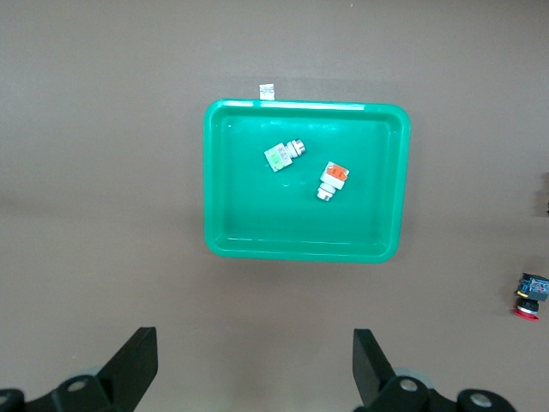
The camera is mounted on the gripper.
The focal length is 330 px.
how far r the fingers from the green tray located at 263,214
428 mm

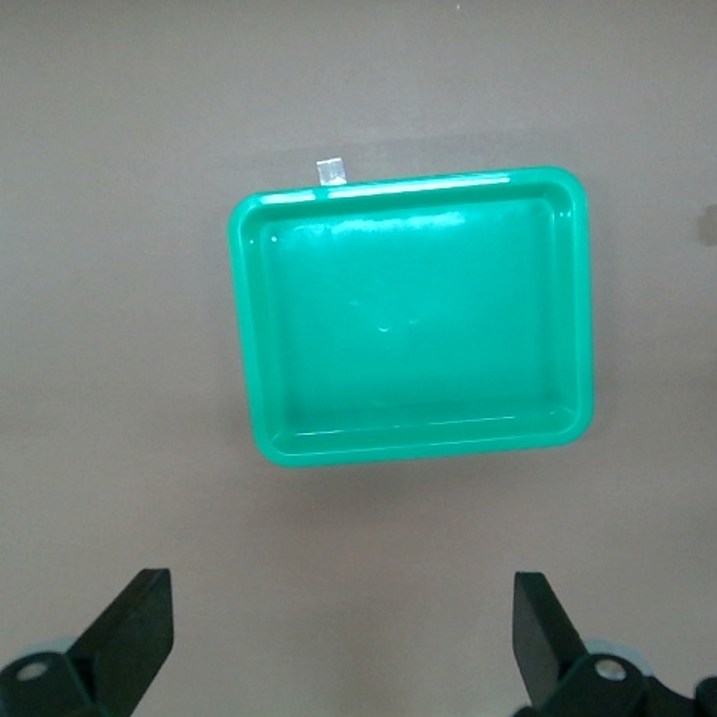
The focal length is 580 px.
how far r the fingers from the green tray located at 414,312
425 mm

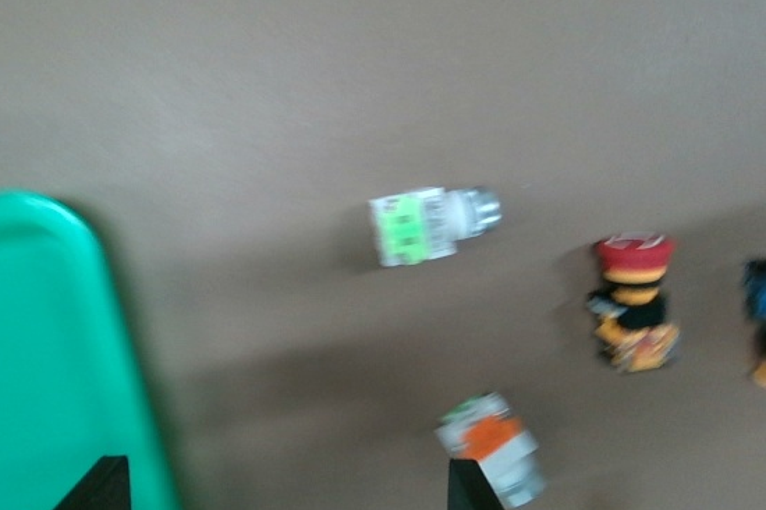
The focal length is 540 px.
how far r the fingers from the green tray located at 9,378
212 mm

